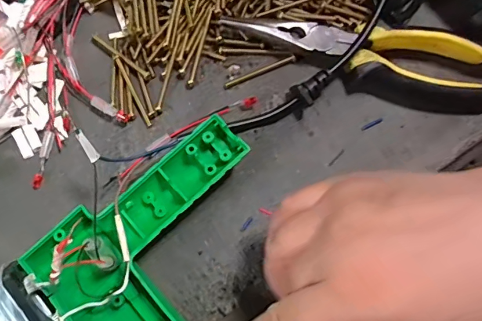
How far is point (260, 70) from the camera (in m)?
0.300
